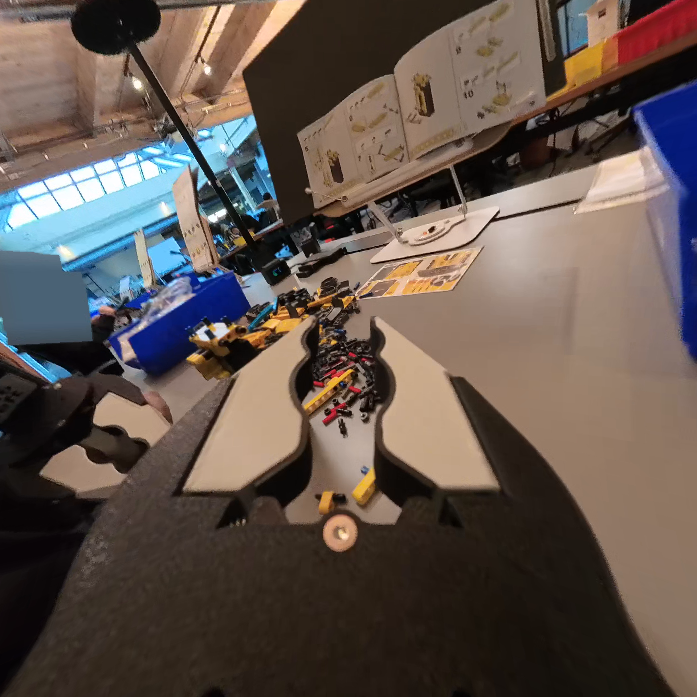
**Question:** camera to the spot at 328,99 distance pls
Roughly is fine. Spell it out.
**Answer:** Nineteen inches

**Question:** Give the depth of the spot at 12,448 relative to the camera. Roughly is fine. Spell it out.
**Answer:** Eight inches

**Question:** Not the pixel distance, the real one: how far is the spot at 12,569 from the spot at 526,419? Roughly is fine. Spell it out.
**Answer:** Fifteen inches

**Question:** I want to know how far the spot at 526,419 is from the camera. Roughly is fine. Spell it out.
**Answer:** Eight inches

